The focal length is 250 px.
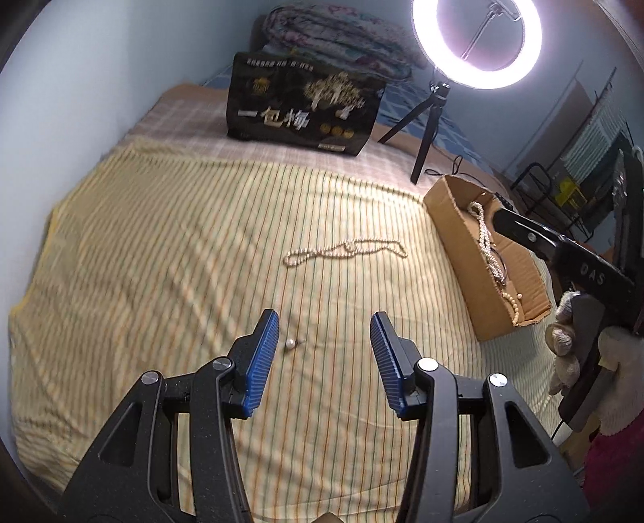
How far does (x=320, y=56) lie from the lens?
0.824 metres

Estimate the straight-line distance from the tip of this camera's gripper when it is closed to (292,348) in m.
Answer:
0.097

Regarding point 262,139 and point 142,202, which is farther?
point 262,139

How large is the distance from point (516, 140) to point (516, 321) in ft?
6.994

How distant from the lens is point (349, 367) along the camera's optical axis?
8.41 inches

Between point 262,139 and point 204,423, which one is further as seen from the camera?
point 262,139

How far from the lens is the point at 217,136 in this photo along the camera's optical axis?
344mm

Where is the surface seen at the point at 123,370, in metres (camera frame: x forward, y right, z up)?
(0.144, -0.172, -0.100)

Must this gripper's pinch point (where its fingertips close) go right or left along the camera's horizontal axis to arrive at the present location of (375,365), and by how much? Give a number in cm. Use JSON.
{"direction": "right", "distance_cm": 5.2}

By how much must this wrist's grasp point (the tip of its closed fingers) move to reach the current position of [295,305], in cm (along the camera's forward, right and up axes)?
(10.1, -2.6, -1.4)

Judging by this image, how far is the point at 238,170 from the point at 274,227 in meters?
0.104

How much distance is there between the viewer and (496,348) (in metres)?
0.268

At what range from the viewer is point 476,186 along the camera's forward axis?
1.254ft

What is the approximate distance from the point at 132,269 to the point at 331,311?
8.17 inches

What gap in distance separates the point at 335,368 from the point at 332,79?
1.222ft

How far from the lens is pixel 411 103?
0.876 meters

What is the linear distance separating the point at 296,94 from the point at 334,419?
40.9cm

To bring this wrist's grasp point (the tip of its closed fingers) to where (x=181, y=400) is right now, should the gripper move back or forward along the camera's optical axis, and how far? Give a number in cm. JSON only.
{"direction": "back", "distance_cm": 7.0}

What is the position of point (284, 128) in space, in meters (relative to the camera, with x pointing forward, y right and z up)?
(0.352, -0.059, 0.196)

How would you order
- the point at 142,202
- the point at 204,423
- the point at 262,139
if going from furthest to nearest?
1. the point at 262,139
2. the point at 142,202
3. the point at 204,423

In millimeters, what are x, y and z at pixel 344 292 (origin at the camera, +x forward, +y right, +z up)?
(256, 23, -40)

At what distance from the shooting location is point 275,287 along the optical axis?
23.6cm

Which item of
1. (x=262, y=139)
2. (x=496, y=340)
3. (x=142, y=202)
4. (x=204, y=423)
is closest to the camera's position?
(x=204, y=423)

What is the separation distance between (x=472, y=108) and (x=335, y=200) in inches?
72.81

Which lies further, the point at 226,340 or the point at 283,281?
the point at 283,281

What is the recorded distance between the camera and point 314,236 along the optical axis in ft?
0.935

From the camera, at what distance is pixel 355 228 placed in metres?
0.312
